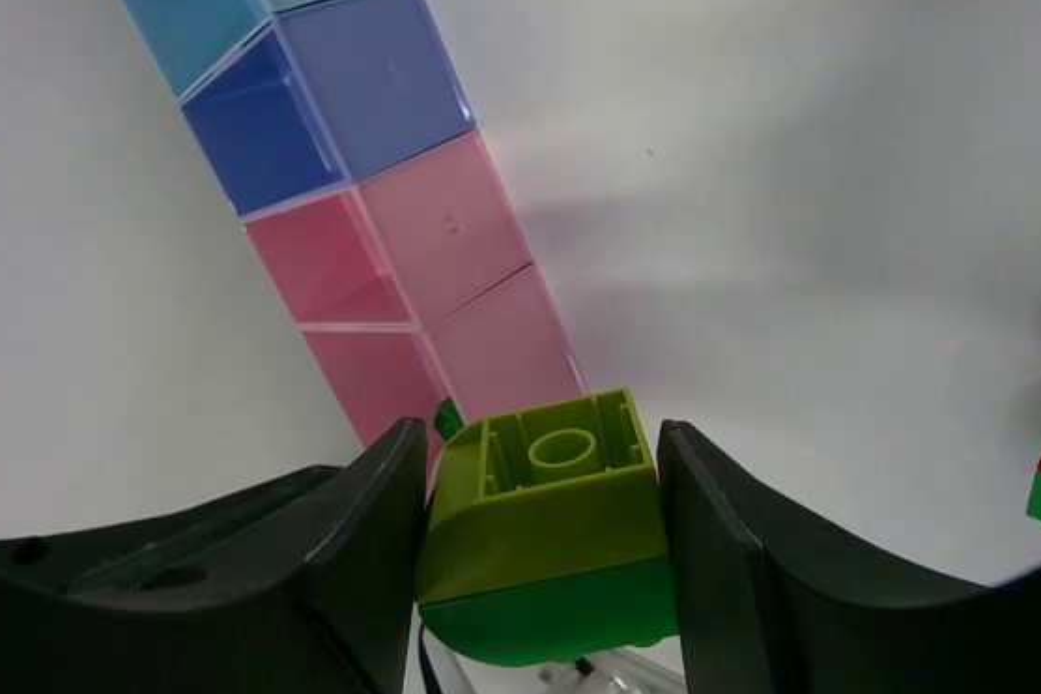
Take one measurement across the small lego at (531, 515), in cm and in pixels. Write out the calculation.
True span ≈ 4.8 cm
Edge pixels: (510, 413), (562, 661)
Span in pixels = √((562 - 510)² + (661 - 413)²) = 253 px
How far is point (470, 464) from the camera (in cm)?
14.4
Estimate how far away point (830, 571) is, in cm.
6.9
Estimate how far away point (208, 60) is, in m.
0.43
